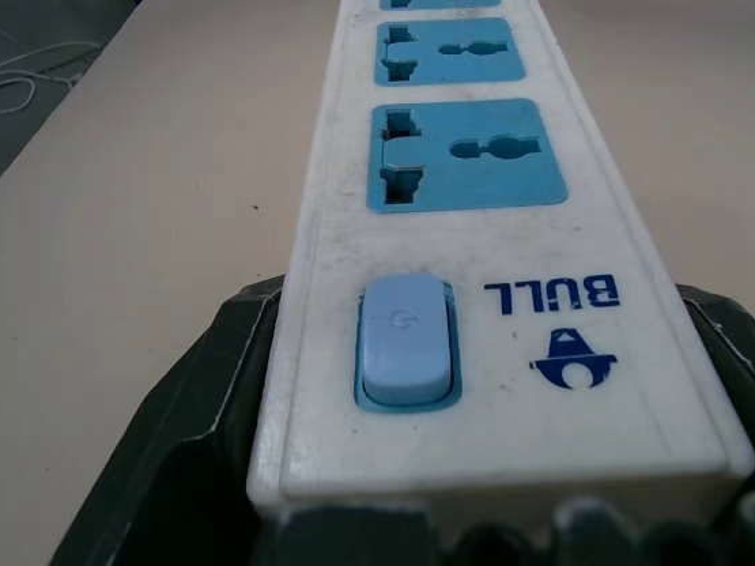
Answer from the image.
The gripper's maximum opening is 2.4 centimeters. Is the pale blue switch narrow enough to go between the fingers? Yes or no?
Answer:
Yes
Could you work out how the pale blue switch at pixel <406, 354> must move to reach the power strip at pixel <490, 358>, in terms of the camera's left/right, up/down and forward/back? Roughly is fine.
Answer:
Right: 1 centimeter; down: 0 centimeters; forward: 0 centimeters
